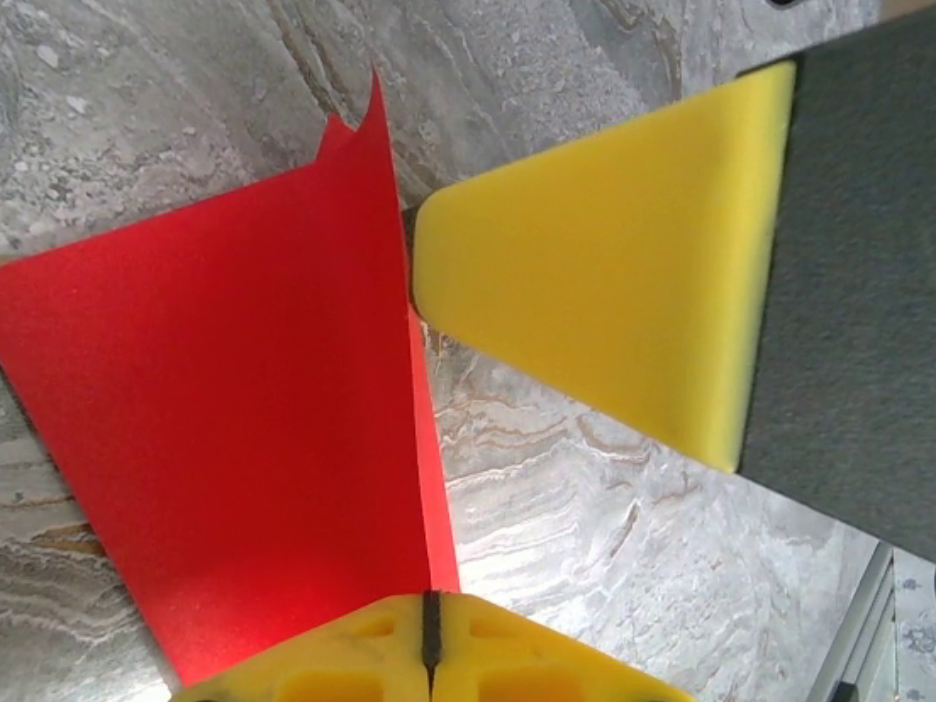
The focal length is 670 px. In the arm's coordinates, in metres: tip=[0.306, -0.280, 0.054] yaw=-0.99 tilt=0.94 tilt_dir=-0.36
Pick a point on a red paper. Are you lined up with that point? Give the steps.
Red paper: pixel (211, 358)
Where the gripper would land if lowered vertically: (278, 589)
Error right in the picture ≈ -0.013 m
Error up in the picture ≈ 0.041 m
Picture right, in the arm's axes = (cos(yaw), sin(yaw)) = (cos(-0.99), sin(-0.99)) = (0.549, -0.836)
Picture up, in the arm's axes = (-sin(yaw), cos(yaw)) = (0.836, 0.549)
Move = error right · picture right + error up · picture up = -0.013 · (0.549, -0.836) + 0.041 · (0.836, 0.549) = (0.027, 0.033) m
Target = tip + move = (0.306, -0.280) + (0.027, 0.033) = (0.333, -0.247) m
Distance to move = √(0.027² + 0.033²) = 0.043 m
Lined up (within 0.02 m)? 0.043 ≥ 0.02, so no
